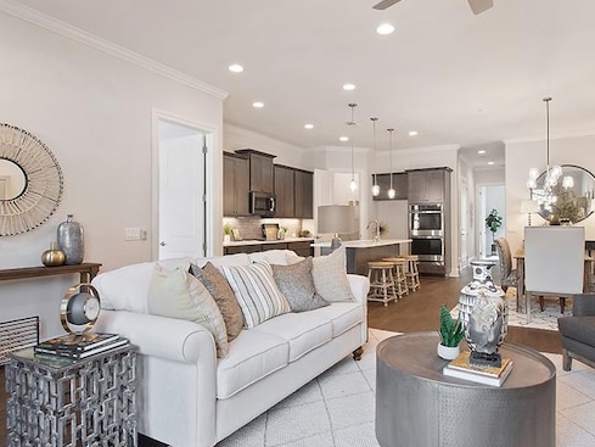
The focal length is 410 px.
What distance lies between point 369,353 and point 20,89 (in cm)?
361

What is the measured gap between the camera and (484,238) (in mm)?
13972

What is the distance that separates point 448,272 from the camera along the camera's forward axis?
8.70 metres

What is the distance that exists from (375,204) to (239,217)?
3.81m

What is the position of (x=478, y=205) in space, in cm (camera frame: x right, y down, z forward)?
(557, -56, 1231)

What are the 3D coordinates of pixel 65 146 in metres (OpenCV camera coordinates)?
(-2.03, -0.68, 3.66)

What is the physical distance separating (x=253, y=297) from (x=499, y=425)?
159 cm

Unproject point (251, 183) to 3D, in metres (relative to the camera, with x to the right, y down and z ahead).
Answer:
(-0.74, -0.66, 6.68)

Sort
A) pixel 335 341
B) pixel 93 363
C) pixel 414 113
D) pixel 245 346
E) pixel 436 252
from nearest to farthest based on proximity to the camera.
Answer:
pixel 93 363 → pixel 245 346 → pixel 335 341 → pixel 414 113 → pixel 436 252

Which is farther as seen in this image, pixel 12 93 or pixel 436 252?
pixel 436 252

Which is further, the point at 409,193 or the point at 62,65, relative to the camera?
the point at 409,193

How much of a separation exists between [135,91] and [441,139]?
5959 millimetres

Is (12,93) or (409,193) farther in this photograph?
(409,193)

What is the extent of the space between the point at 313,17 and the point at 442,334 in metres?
2.67

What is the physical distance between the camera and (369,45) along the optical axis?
3858mm

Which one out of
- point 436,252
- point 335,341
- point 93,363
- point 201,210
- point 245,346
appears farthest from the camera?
point 436,252

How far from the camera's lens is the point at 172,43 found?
387 centimetres

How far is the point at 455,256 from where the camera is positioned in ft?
29.3

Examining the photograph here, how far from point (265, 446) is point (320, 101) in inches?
178

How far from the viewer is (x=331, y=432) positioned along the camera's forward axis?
7.32 feet

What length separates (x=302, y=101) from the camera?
564cm

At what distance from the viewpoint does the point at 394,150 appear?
9.19 metres

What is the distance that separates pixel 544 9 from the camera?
10.3ft
